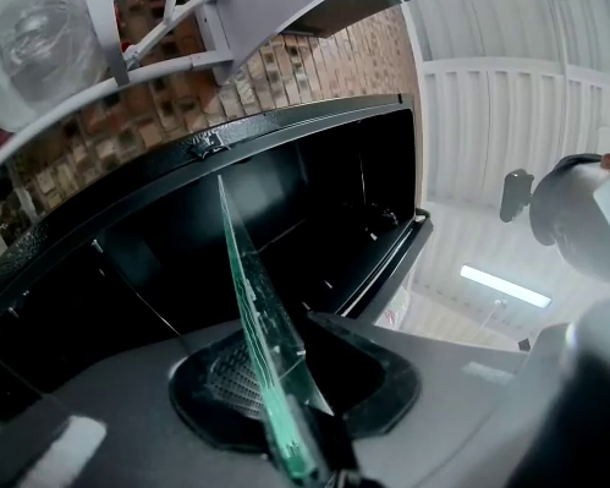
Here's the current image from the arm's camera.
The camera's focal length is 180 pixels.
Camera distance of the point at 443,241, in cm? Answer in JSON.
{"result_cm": 234.1}
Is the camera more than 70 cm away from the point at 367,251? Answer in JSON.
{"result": false}
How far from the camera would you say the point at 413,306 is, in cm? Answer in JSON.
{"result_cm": 346.6}
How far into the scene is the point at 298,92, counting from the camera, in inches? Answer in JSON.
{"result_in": 21.7}
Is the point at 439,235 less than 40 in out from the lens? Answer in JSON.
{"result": false}
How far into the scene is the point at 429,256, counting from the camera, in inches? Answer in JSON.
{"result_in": 103.8}
